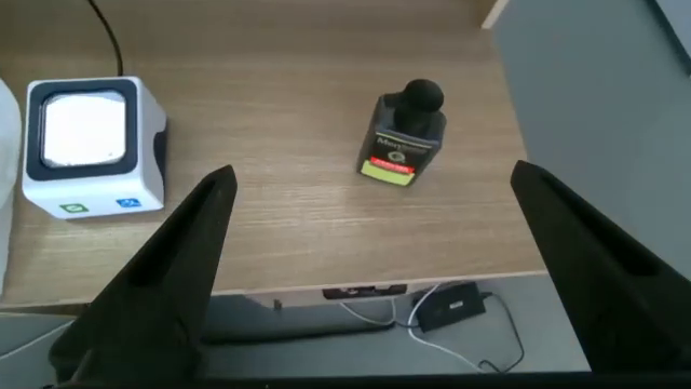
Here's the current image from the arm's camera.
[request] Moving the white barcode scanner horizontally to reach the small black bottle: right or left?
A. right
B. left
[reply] A. right
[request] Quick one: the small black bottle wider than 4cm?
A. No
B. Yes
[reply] B. Yes
